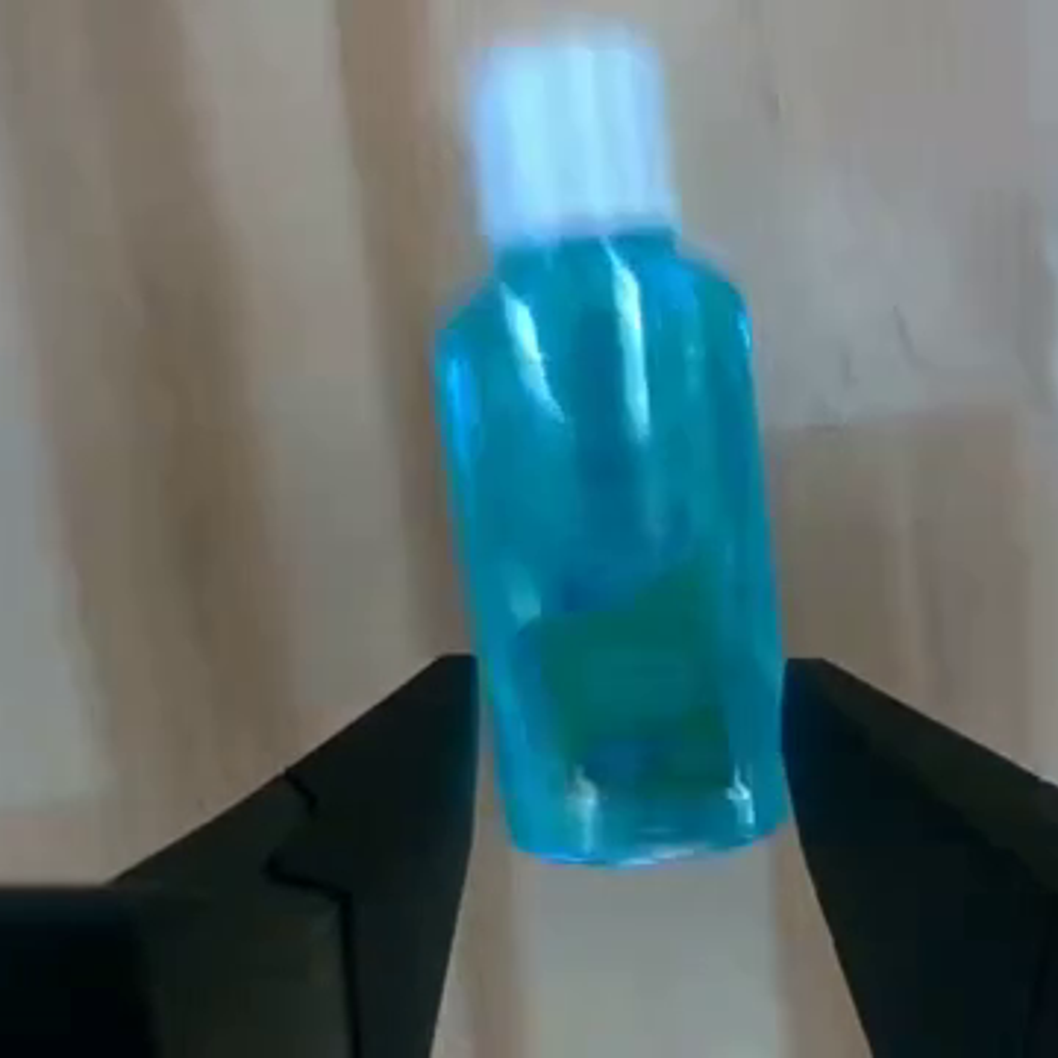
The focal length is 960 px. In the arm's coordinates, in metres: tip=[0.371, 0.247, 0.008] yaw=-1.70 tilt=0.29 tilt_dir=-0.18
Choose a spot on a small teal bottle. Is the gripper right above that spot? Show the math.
Small teal bottle: at (606, 559)
Going straight down, the gripper lands at: (632, 695)
Error right in the picture ~ -0.003 m
Error up in the picture ~ 0.016 m
Picture right, in the arm's axes = (cos(yaw), sin(yaw)) = (cos(-1.70), sin(-1.70)) = (-0.129, -0.992)
Picture up, in the arm's axes = (-sin(yaw), cos(yaw)) = (0.992, -0.129)
Move = error right * picture right + error up * picture up = -0.003 * (-0.129, -0.992) + 0.016 * (0.992, -0.129) = (0.016, 0.001) m
Target = tip + move = (0.371, 0.247) + (0.016, 0.001) = (0.387, 0.248) m
Distance to move = sqrt(0.016**2 + 0.001**2) = 0.016 m
Lined up (within 0.02 m)? 0.016 < 0.02, so yes
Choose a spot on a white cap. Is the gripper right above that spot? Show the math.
White cap: at (571, 133)
Going straight down, the gripper lands at: (632, 695)
Error right in the picture ~ -0.007 m
Error up in the picture ~ 0.061 m
Picture right, in the arm's axes = (cos(yaw), sin(yaw)) = (cos(-1.70), sin(-1.70)) = (-0.129, -0.992)
Picture up, in the arm's axes = (-sin(yaw), cos(yaw)) = (0.992, -0.129)
Move = error right * picture right + error up * picture up = -0.007 * (-0.129, -0.992) + 0.061 * (0.992, -0.129) = (0.061, -0.001) m
Target = tip + move = (0.371, 0.247) + (0.061, -0.001) = (0.432, 0.246) m
Distance to move = sqrt(0.061**2 + (-0.001)**2) = 0.061 m
Lined up (within 0.02 m)? 0.061 >= 0.02, so no
